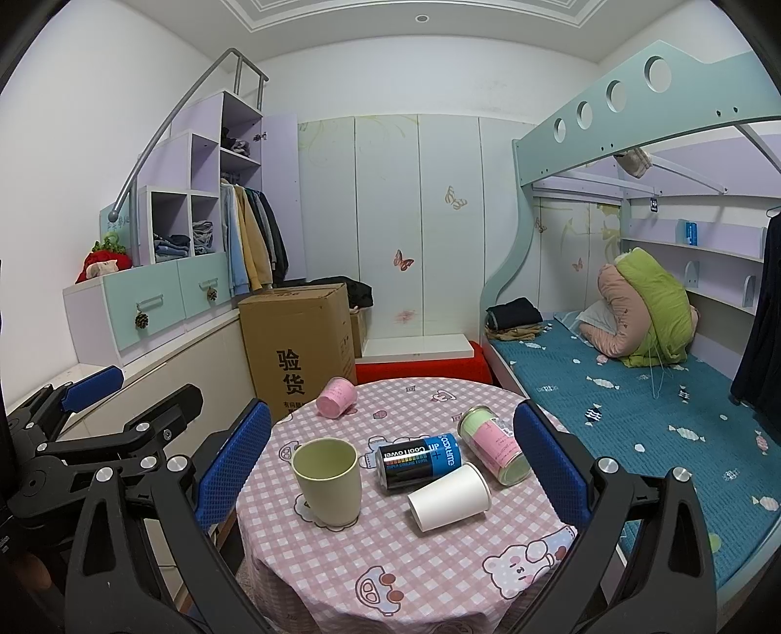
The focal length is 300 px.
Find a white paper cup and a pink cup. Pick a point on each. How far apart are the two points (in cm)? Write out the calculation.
White paper cup: at (459, 494), depth ≈ 30.1 cm
Pink cup: at (340, 392), depth ≈ 58.0 cm
Gap across the image ≈ 18.8 cm
Depth gap = 58.0 - 30.1 = 27.9 cm
Straight-line distance = sqrt(gap across the image^2 + depth gap^2) = sqrt(18.8^2 + 27.9^2) = 33.6 cm
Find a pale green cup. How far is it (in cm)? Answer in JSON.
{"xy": [326, 467], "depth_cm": 35.0}
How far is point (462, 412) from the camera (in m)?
0.565
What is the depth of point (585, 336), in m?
1.511
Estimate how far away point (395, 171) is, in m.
1.715
